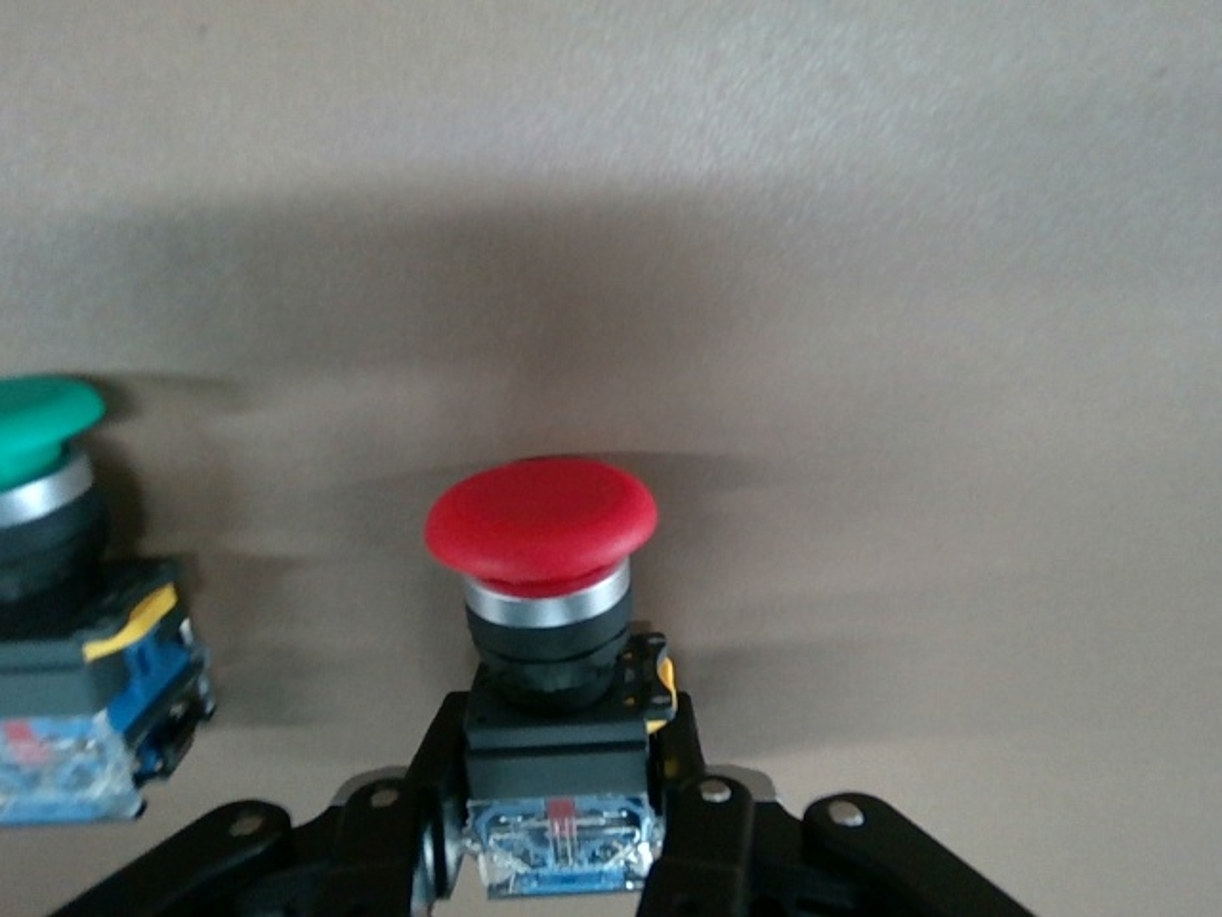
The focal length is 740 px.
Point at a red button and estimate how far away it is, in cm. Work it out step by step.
Location: (537, 526)
Endpoints: (427, 542), (656, 513)
Size in pixels = √((656 − 427)² + (542 − 513)²) = 231 px
True size ≈ 3.9 cm
Depth = focal length × true size ÷ size in pixels = 740 × 3.9 ÷ 231 = 12.5 cm
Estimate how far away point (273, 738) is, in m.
0.160
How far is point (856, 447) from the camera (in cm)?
14.0
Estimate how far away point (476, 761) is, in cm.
12.7
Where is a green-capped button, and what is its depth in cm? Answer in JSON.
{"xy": [44, 409], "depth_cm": 12.5}
